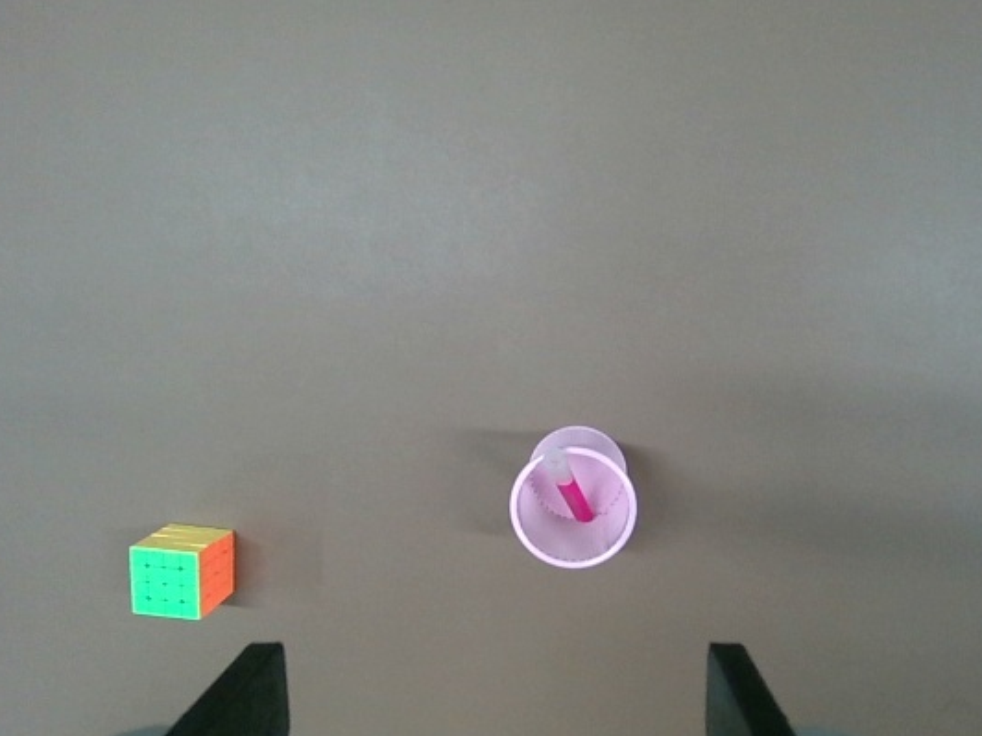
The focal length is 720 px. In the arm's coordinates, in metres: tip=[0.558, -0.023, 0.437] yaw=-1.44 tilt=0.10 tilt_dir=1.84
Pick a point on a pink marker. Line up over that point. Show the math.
Pink marker: at (556, 462)
Going straight down, the gripper lands at: (577, 447)
Error right in the picture ≈ -0.012 m
Error up in the picture ≈ -0.001 m
Picture right, in the arm's axes = (cos(yaw), sin(yaw)) = (cos(-1.44), sin(-1.44)) = (0.130, -0.991)
Picture up, in the arm's axes = (-sin(yaw), cos(yaw)) = (0.991, 0.130)
Move = error right * picture right + error up * picture up = -0.012 * (0.130, -0.991) + (-0.001) * (0.991, 0.130) = (-0.003, 0.012) m
New position = tip + move = (0.558, -0.023) + (-0.003, 0.012) = (0.555, -0.011) m
Distance to move = sqrt((-0.003)^2 + 0.012^2) = 0.012 m
Lined up to begin with (within 0.02 m)? 0.012 < 0.02, so yes
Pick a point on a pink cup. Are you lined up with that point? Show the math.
Pink cup: at (563, 541)
Going straight down, the gripper lands at: (577, 447)
Error right in the picture ≈ -0.012 m
Error up in the picture ≈ -0.074 m
Picture right, in the arm's axes = (cos(yaw), sin(yaw)) = (cos(-1.44), sin(-1.44)) = (0.130, -0.991)
Picture up, in the arm's axes = (-sin(yaw), cos(yaw)) = (0.991, 0.130)
Move = error right * picture right + error up * picture up = -0.012 * (0.130, -0.991) + (-0.074) * (0.991, 0.130) = (-0.075, 0.002) m
New position = tip + move = (0.558, -0.023) + (-0.075, 0.002) = (0.483, -0.021) m
Distance to move = sqrt((-0.075)^2 + 0.002^2) = 0.075 m
Lined up (within 0.02 m)? 0.075 >= 0.02, so no
